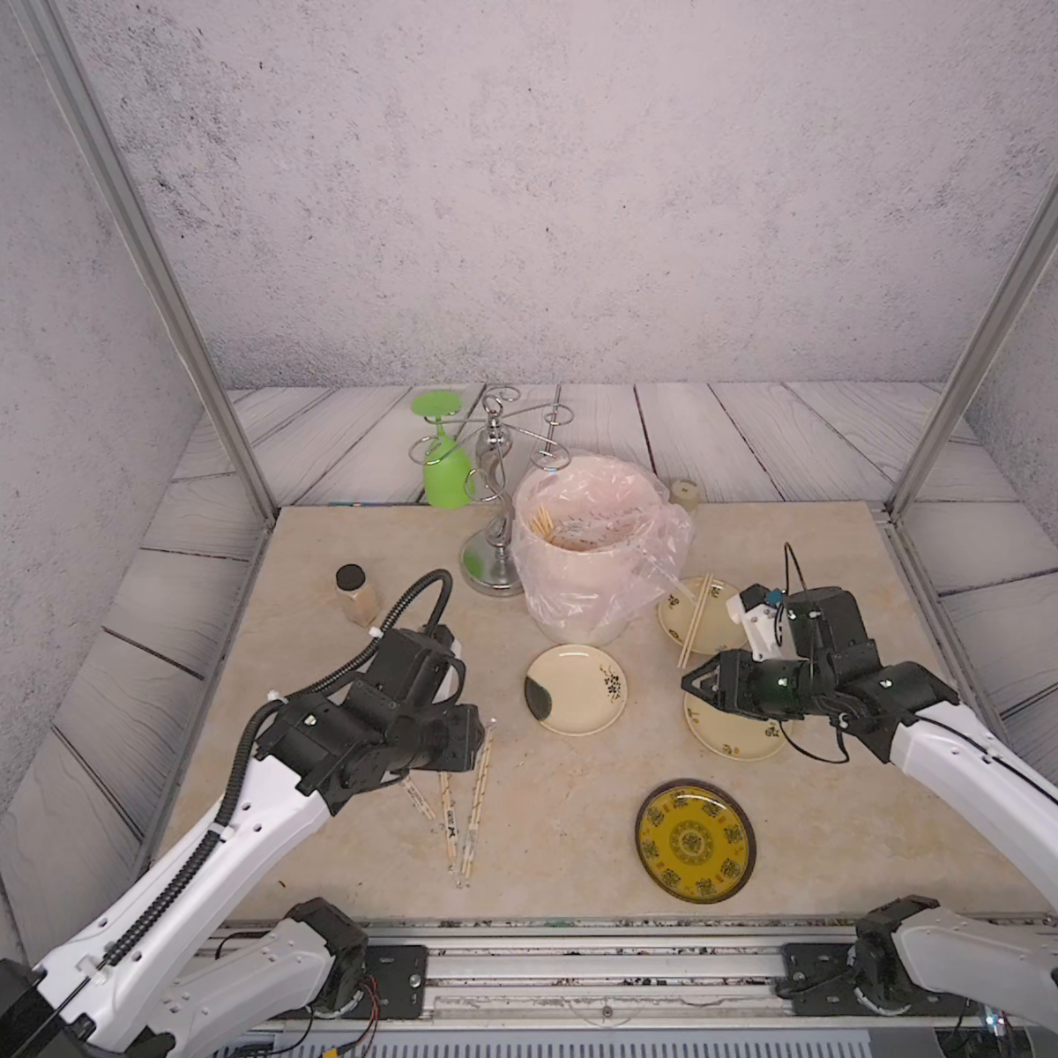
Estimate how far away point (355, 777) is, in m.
0.51
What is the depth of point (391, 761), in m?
0.55
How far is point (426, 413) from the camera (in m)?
0.98
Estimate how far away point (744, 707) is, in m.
0.70
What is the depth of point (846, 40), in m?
0.74
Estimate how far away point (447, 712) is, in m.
0.67
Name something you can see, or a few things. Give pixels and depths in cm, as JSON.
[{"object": "base mounting rail", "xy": [532, 969], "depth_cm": 75.7}, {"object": "small cream bottle", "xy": [687, 491], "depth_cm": 111.1}, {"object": "yellow patterned round plate", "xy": [696, 841], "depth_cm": 84.8}, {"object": "chrome wire cup rack", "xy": [500, 420], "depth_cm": 92.5}]
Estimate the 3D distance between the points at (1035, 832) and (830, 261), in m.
0.77
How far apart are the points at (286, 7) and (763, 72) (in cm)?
53.3
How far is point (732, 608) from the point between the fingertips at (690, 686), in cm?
10.8
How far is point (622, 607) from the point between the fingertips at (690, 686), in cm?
13.9
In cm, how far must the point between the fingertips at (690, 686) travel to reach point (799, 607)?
20.5
